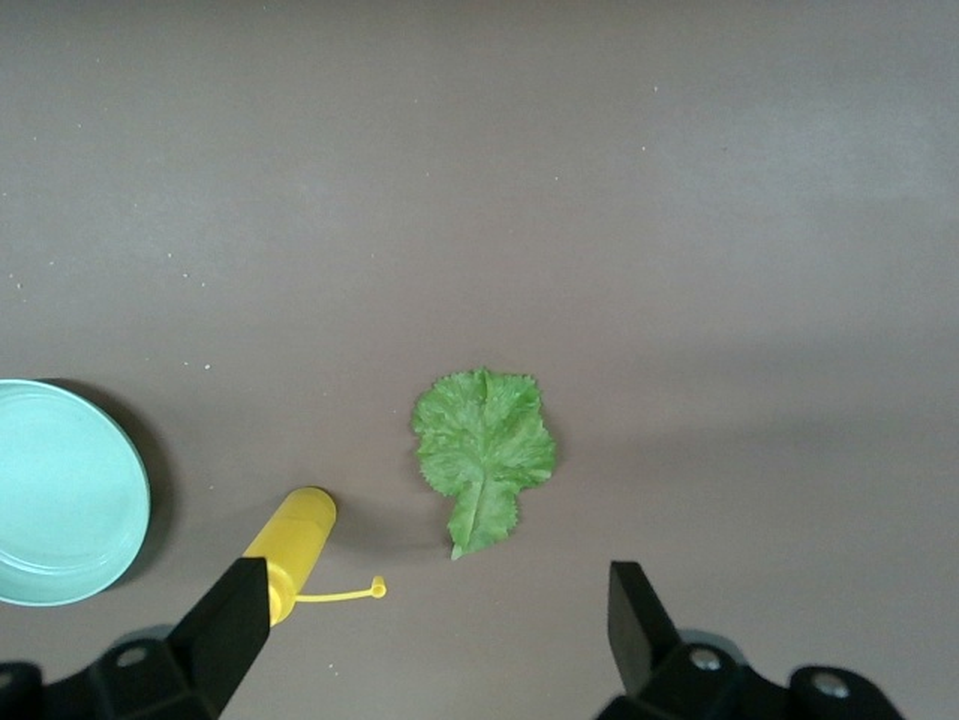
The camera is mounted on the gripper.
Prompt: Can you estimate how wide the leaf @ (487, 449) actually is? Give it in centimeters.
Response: approximately 11.2 cm

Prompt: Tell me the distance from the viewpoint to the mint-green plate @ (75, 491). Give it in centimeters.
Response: approximately 49.8 cm

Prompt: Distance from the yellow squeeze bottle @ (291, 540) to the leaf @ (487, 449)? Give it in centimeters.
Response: approximately 17.1 cm

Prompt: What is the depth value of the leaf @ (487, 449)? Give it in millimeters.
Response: approximately 494 mm

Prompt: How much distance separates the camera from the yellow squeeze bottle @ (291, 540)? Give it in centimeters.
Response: approximately 41.6 cm

